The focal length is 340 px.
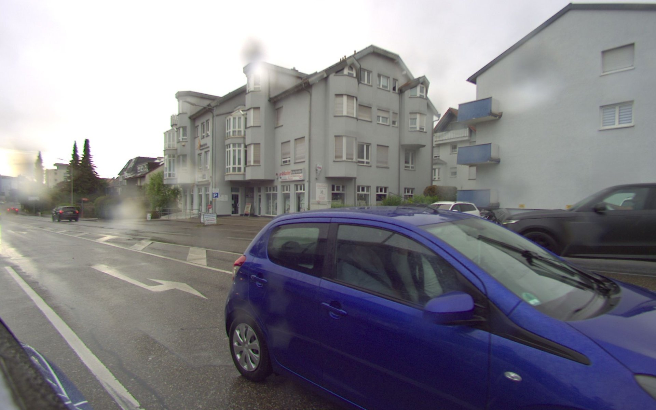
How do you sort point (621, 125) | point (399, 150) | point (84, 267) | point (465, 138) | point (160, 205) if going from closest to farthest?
1. point (84, 267)
2. point (621, 125)
3. point (399, 150)
4. point (465, 138)
5. point (160, 205)

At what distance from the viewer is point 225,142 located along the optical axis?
1159 inches

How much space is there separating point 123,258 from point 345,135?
16.8 meters

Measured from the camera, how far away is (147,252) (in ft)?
35.2

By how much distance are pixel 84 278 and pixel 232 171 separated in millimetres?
22170

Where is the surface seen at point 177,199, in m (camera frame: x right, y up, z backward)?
(-18.63, 0.59, -43.71)

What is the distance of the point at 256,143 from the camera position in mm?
26963

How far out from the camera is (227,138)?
29.3 m

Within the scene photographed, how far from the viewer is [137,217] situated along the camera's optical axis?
4019cm

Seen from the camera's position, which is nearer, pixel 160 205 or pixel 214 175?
pixel 214 175

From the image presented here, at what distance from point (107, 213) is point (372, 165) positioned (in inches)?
1298

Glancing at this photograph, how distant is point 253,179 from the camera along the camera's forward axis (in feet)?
88.5

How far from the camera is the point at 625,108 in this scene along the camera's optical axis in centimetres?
1618

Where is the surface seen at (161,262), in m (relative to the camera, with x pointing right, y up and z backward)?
(-4.17, -1.48, -8.82)

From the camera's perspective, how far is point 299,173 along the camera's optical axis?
79.1 feet

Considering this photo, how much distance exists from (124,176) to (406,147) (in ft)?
226

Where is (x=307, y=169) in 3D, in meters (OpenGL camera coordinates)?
(-1.09, 2.28, -23.62)

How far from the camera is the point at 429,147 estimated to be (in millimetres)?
31042

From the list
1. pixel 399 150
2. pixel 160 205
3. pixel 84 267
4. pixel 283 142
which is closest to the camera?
pixel 84 267

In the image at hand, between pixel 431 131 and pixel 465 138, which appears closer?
pixel 431 131

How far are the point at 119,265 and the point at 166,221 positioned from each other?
23592 millimetres

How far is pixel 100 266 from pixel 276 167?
19512mm

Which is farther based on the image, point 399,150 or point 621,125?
point 399,150
